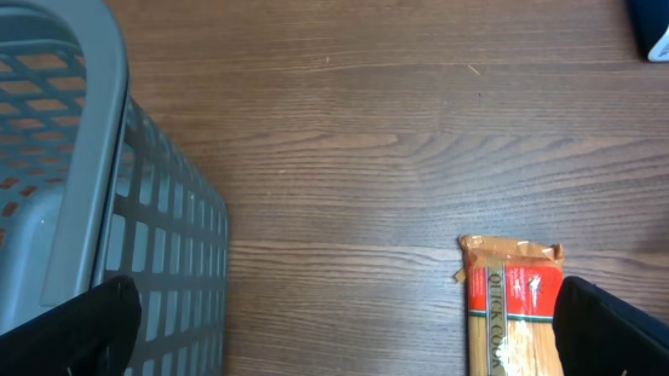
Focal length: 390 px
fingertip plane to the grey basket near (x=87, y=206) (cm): 5.5
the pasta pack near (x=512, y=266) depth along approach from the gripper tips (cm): 20.9
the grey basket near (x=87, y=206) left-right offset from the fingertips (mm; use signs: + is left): +96
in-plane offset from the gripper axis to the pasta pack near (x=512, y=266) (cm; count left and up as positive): -15.7, -17.4
